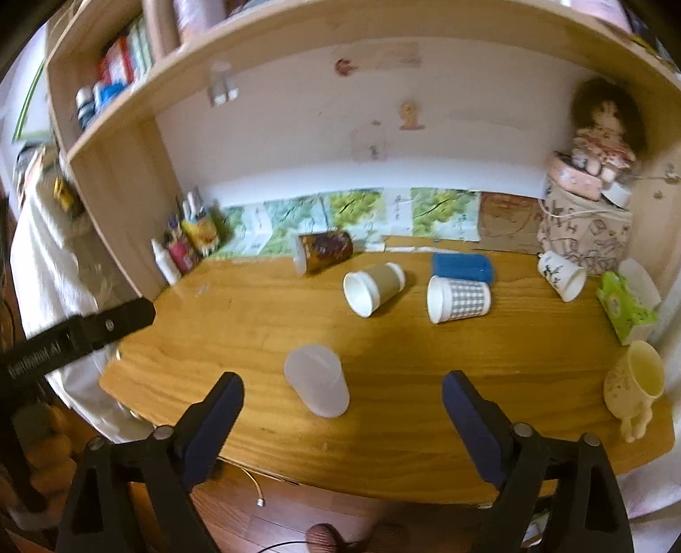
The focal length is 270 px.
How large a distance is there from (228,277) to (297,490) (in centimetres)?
82.2

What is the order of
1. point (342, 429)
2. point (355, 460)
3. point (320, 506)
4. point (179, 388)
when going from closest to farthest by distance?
point (355, 460)
point (342, 429)
point (179, 388)
point (320, 506)

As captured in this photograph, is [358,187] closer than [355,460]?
No

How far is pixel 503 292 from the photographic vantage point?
0.417 m

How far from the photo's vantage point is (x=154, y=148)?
1.811ft

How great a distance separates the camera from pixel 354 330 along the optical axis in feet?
1.357

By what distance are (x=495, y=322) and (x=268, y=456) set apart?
1.244ft

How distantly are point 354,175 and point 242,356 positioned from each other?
1.396 ft

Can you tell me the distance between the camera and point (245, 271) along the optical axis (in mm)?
597

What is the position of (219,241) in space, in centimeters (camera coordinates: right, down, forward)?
(-34.2, -10.5, 71.4)

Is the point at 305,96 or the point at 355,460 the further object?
the point at 305,96

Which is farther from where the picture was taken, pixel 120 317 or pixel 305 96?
pixel 305 96

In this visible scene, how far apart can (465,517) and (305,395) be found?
2.941 ft

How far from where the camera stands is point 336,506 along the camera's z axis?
0.714 meters

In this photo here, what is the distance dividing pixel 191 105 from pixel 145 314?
25.03 inches

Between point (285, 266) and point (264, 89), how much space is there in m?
0.400

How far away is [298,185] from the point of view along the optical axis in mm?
608

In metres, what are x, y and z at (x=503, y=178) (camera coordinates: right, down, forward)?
(0.339, -0.215, 0.474)

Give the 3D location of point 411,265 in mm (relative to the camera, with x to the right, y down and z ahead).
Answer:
(136, -22, 511)

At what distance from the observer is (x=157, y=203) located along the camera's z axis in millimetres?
589

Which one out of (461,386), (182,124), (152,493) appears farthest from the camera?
(182,124)

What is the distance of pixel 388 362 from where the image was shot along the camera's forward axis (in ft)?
1.175

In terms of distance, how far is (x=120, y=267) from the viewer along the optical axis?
0.498 m
